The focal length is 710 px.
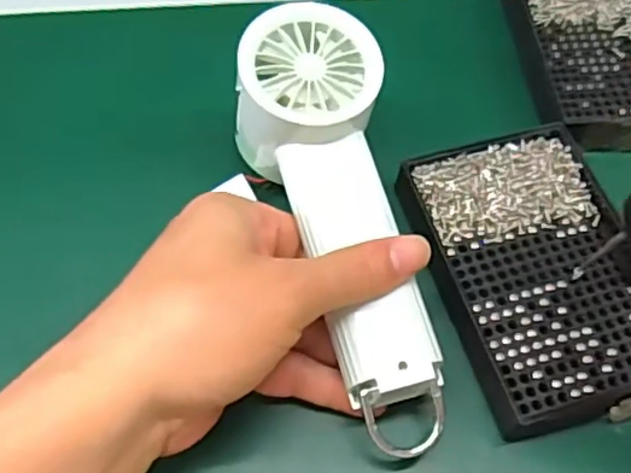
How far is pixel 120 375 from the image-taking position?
0.219 metres

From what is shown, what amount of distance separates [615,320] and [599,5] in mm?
198

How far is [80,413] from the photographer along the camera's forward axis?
213mm

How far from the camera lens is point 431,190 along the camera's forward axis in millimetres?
341

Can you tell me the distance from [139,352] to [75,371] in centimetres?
2.0

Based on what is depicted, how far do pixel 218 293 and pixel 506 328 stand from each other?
142 millimetres

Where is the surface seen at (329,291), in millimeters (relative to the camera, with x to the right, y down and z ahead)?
(5, 20, 260)

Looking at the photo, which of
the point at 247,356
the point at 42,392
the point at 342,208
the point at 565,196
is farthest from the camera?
the point at 565,196

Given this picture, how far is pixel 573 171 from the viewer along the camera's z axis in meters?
0.348

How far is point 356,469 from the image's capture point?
0.294 metres

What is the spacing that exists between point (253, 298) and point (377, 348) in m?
0.063

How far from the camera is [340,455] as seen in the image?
29.7 centimetres

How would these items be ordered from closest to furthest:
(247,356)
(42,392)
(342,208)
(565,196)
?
(42,392) < (247,356) < (342,208) < (565,196)

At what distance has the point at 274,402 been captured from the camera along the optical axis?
306 mm

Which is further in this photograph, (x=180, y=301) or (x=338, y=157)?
(x=338, y=157)

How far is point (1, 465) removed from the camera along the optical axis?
0.675 feet

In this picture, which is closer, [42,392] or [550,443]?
[42,392]

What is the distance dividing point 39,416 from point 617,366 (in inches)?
9.18

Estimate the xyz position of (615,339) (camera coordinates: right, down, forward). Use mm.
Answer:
(132, 45, 312)

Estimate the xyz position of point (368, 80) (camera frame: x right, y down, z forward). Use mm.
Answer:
(23, -68, 309)

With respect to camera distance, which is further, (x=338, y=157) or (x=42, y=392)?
(x=338, y=157)

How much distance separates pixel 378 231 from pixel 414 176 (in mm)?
57

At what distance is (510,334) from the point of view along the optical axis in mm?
311
